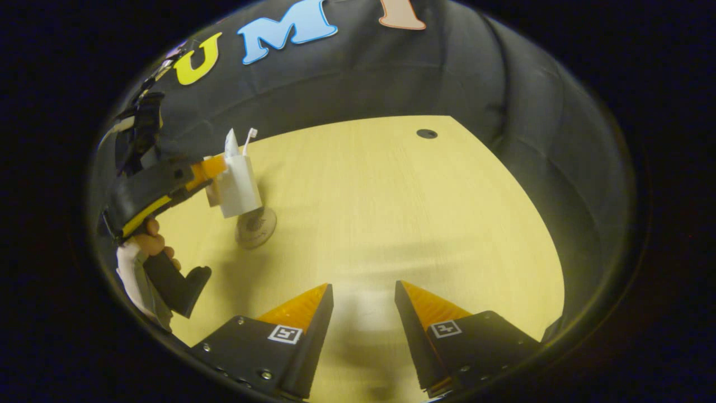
When the coaster near x=256, y=226 and the cup near x=238, y=187 are compared by distance to the camera, the closer is the cup.
The difference in camera distance, the surface at x=259, y=104 minus the surface at x=481, y=281, is 0.298 m.
The camera is separated from the surface at x=235, y=294 by 0.235 m.
Between the surface at x=442, y=237 and the surface at x=465, y=188, the more distant from the lens is the surface at x=465, y=188.
